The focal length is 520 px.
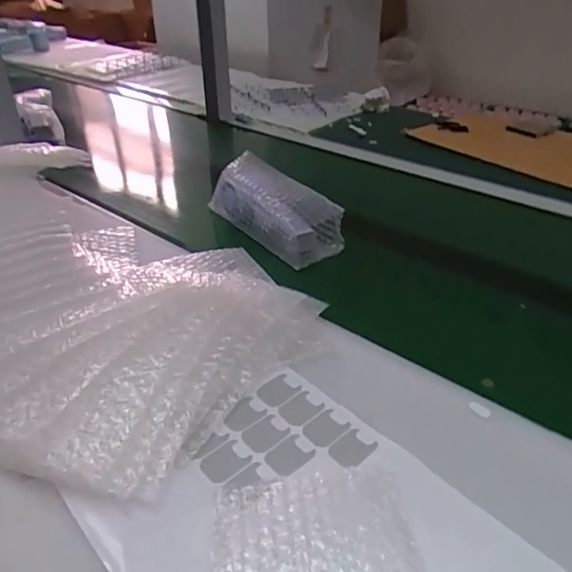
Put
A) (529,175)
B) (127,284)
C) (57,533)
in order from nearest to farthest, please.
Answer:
1. (57,533)
2. (127,284)
3. (529,175)

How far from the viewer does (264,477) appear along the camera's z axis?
352 mm

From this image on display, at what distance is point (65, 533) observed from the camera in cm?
31.7

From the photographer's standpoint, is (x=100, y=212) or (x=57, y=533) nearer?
(x=57, y=533)

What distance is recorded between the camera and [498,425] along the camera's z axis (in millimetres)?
394

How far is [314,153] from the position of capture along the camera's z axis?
1.038 metres

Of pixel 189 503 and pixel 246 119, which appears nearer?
pixel 189 503

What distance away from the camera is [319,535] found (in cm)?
30.9

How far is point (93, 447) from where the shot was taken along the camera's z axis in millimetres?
344

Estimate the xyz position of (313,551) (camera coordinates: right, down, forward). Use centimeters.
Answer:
(1.6, 15.3, 30.0)

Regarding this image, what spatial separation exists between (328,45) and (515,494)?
1.709 meters

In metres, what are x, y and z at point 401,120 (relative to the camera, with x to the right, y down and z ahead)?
(0.240, -0.345, 1.083)

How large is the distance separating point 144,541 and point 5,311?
0.239 m

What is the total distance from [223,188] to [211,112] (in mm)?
492

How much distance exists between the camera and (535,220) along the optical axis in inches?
36.42

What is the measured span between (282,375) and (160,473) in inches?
5.23

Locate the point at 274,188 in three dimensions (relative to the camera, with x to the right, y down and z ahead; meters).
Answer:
(-0.014, -0.120, 0.643)

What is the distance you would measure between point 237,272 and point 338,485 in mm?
278

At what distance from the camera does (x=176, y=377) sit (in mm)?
385

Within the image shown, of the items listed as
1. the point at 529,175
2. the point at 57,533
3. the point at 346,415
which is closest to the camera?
the point at 57,533

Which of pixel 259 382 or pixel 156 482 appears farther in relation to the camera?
pixel 259 382

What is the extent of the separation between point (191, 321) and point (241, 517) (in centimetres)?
15.9

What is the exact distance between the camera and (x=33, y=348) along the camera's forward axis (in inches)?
15.70
